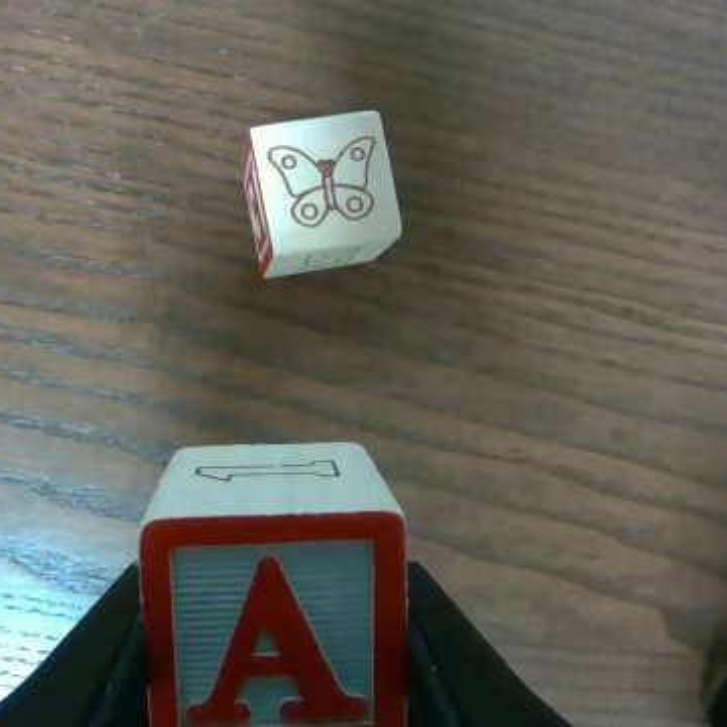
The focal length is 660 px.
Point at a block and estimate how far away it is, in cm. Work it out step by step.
Location: (273, 524)
Edges: (142, 584), (404, 584)
Size in the image = 404 - 142 = 262 px
Real size ≈ 2.9 cm
Depth = focal length × real size / size in the image = 660 × 2.9 / 262 = 7.3 cm
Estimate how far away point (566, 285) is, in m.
0.184
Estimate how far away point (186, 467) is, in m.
0.090
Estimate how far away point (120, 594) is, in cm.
8.0
